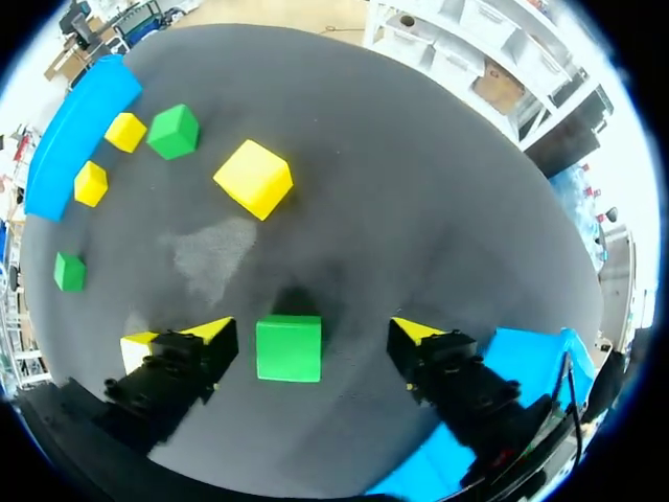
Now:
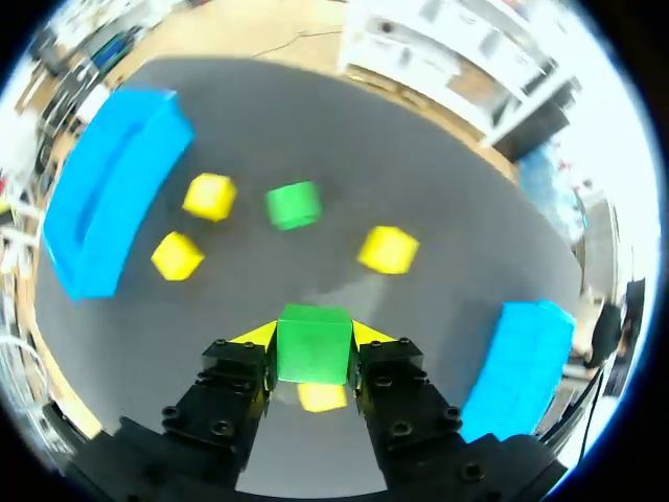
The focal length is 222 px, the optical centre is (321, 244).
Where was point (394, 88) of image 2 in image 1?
hidden
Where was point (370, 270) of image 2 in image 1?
[230, 209]
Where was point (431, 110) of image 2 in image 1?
hidden
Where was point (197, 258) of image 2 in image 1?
[101, 186]
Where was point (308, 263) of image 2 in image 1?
[170, 193]
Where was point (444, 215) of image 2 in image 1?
[378, 151]
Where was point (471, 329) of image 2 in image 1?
hidden
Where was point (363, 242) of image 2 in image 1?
hidden
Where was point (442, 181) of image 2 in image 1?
[386, 111]
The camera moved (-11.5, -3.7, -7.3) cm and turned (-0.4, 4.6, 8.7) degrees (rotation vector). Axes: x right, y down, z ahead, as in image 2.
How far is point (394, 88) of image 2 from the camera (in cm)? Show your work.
Match in image 1: hidden, so can't triangulate
Depth ≈ 106.7 cm
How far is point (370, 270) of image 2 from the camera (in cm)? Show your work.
Match in image 1: (230, 209)
Lens distortion: too large to triangulate
Depth ≈ 19.8 cm
